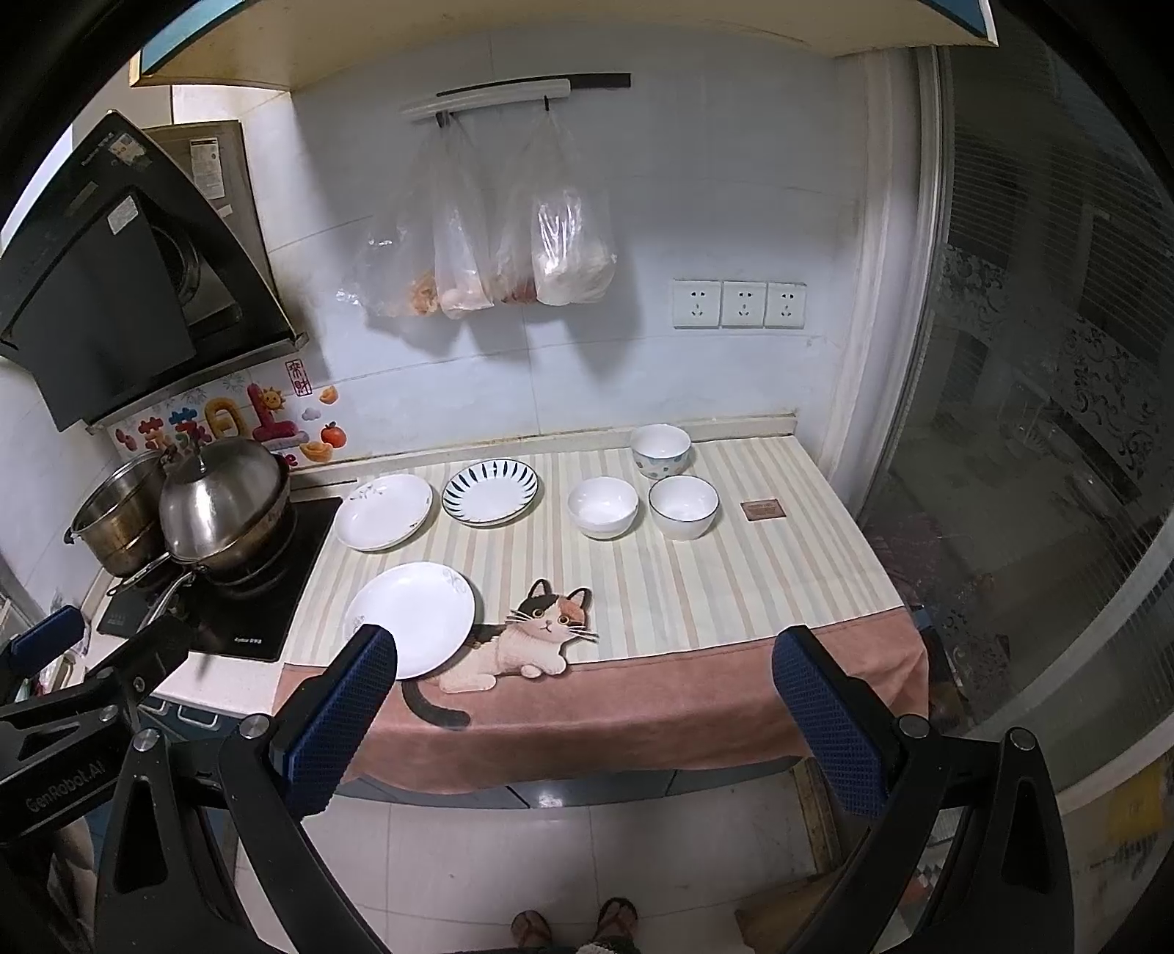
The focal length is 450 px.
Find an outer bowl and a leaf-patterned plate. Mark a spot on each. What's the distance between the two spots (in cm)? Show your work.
Outer bowl: at (601, 505), depth: about 79.5 cm
Leaf-patterned plate: at (491, 492), depth: about 85.9 cm
Gap across the image: about 21.0 cm
Depth gap = 85.9 - 79.5 = 6.4 cm
Distance = sqrt(gap across the image^2 + depth gap^2) = sqrt(21.0^2 + 6.4^2) = 22.0 cm
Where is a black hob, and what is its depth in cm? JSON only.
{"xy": [250, 627], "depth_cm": 61.7}
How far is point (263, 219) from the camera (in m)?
0.534
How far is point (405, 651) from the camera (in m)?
0.596
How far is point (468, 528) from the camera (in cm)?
78.8
